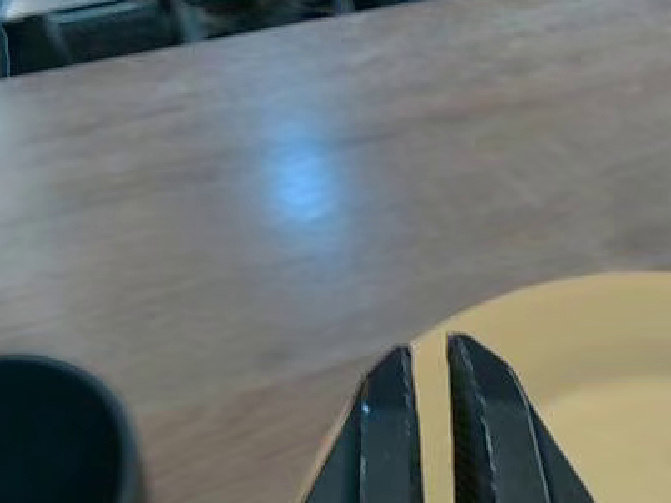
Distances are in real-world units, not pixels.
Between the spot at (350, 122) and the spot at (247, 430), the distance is 22.7 cm.
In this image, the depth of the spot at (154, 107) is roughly 45.2 cm.
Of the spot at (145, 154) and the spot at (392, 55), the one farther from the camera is the spot at (392, 55).
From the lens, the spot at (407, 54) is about 47.5 cm away.
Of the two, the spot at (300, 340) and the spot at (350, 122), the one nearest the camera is the spot at (300, 340).
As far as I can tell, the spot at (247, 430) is 21.2 cm from the camera.
